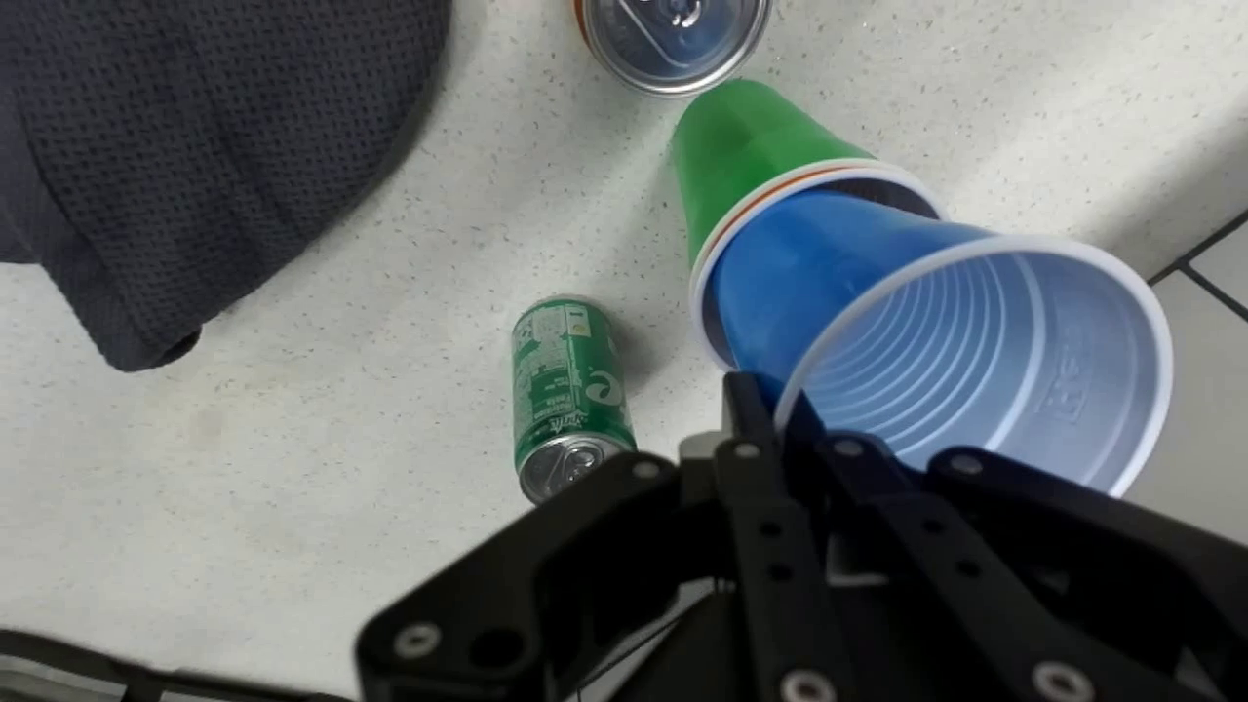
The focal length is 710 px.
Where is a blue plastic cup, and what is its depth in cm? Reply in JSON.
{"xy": [959, 334], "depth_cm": 20.3}
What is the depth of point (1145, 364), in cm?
15.9
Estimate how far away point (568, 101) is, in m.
0.32
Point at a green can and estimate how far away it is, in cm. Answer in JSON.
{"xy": [573, 427], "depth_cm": 31.7}
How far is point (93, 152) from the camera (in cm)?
24.6
